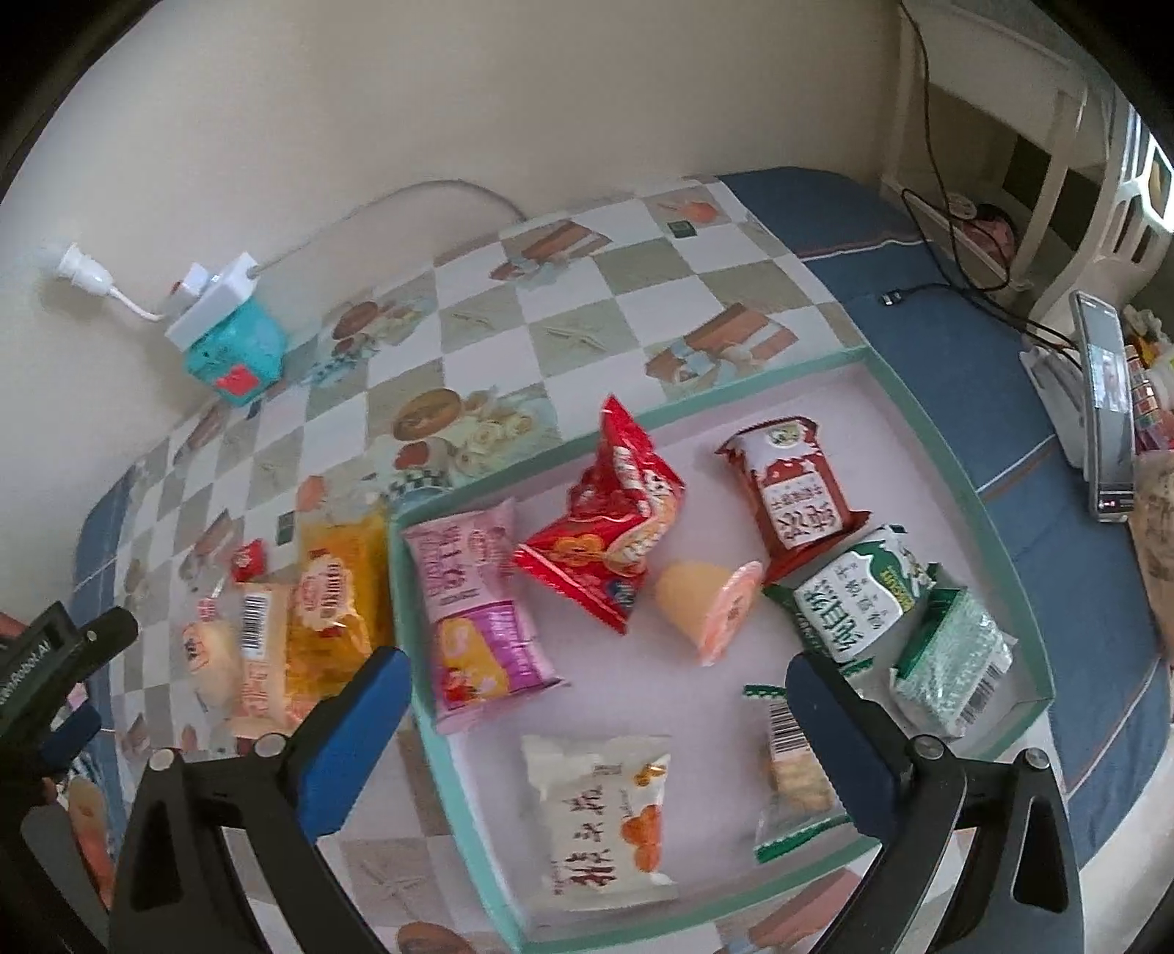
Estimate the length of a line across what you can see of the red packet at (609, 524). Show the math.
True size: about 7.4 cm
Edge pixels: (567, 596), (654, 451)
Apparent size = sqrt((654 - 567)^2 + (596 - 451)^2) = 169 px
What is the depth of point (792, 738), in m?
0.155
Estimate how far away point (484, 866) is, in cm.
15.3
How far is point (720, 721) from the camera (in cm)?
18.2
